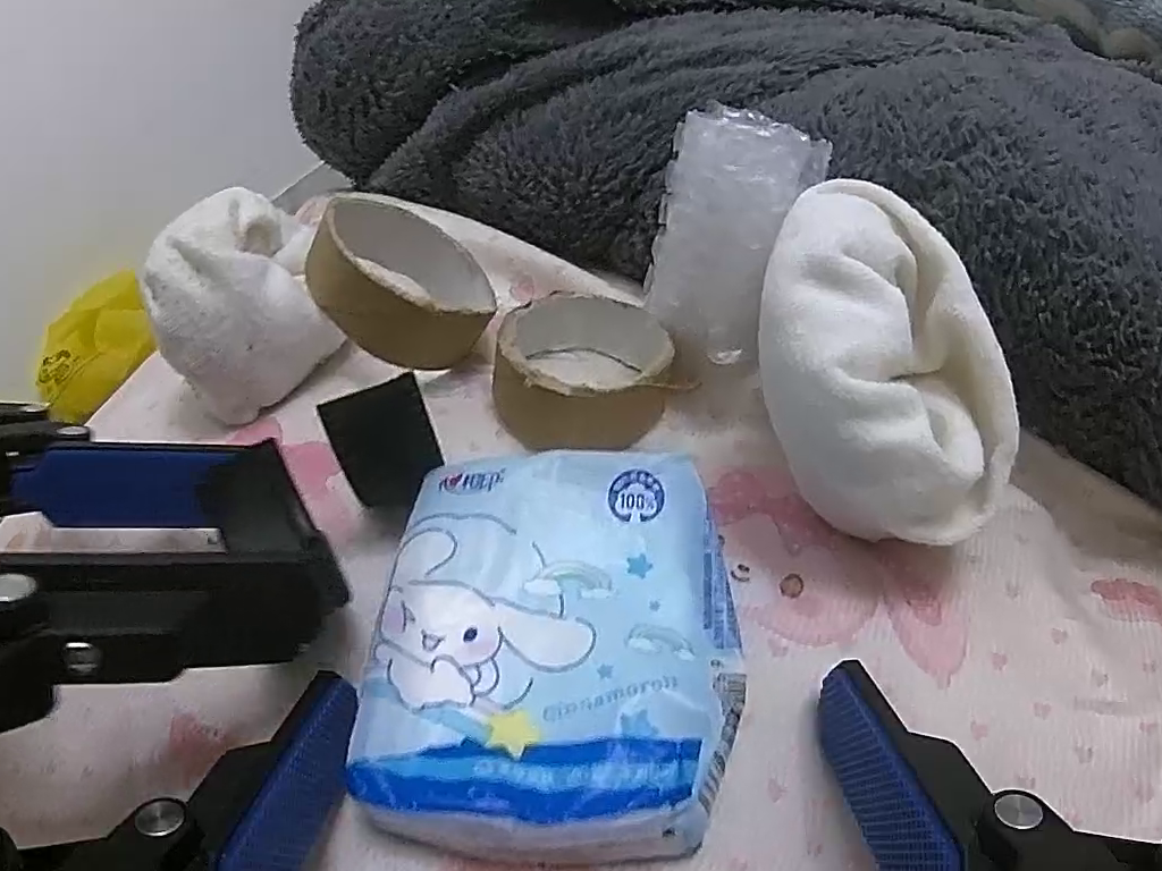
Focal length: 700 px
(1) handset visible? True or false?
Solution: False
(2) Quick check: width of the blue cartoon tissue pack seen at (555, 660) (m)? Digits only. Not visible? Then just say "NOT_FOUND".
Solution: 0.06
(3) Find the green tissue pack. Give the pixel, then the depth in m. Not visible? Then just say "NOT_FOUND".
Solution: NOT_FOUND
